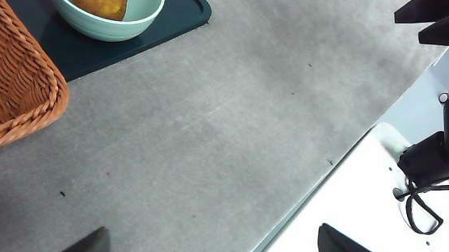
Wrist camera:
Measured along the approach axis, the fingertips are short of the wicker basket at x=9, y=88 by 8.5in.
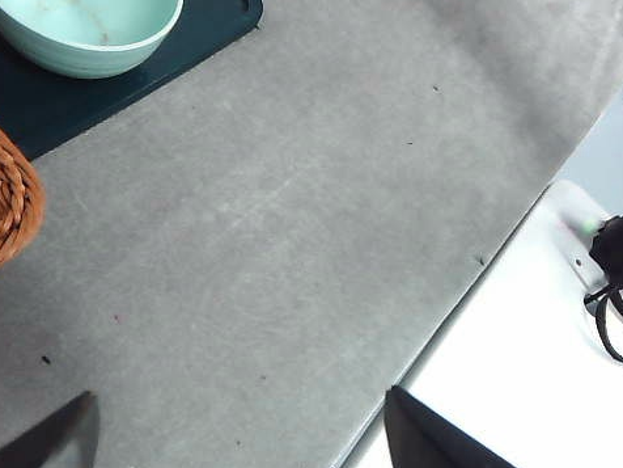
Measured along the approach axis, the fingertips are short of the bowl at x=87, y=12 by 13.1in.
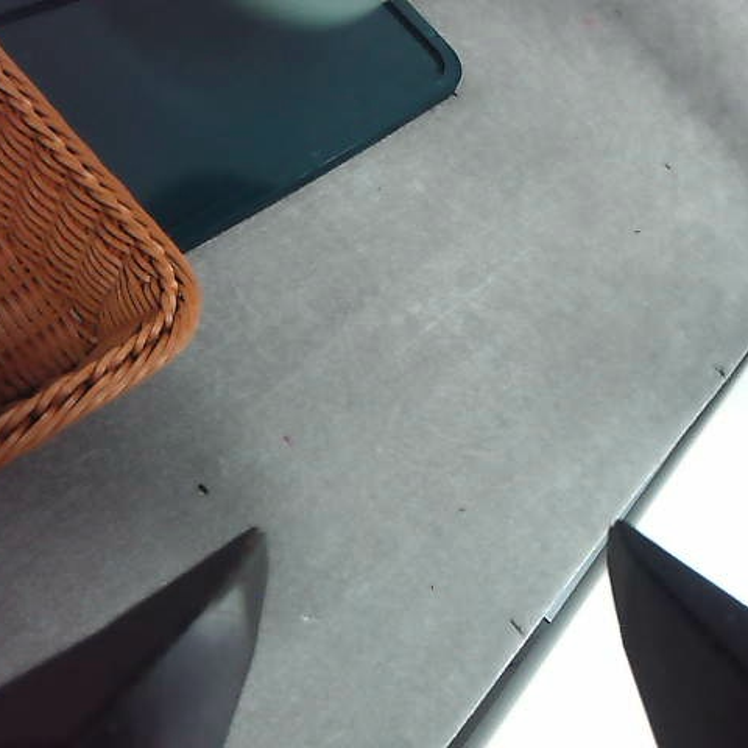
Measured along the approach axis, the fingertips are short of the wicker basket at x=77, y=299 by 7.6in.
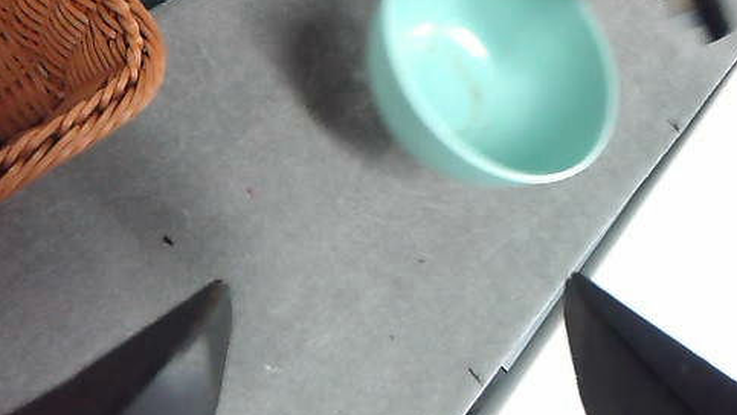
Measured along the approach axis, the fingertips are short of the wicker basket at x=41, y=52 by 7.6in.
